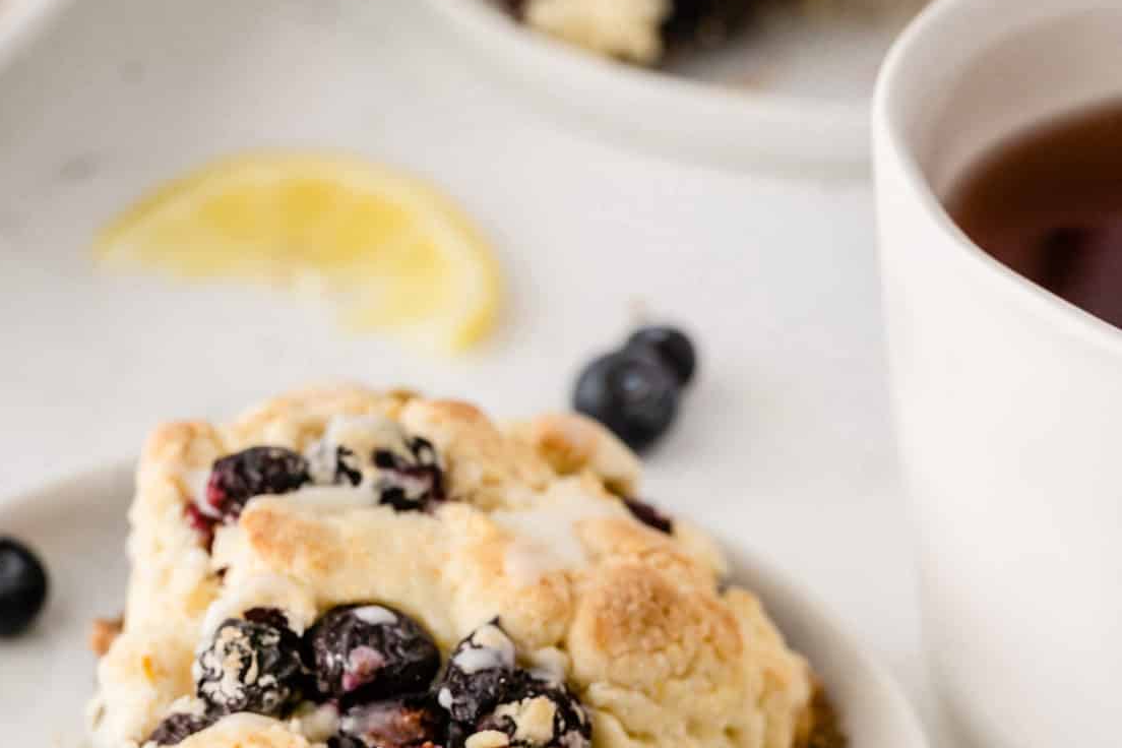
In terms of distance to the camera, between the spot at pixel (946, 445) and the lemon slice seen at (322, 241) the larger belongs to the lemon slice seen at (322, 241).
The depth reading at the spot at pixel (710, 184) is 58.2 cm.
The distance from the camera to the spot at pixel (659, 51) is 59.7 cm.
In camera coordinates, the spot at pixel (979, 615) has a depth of 45.4 cm.
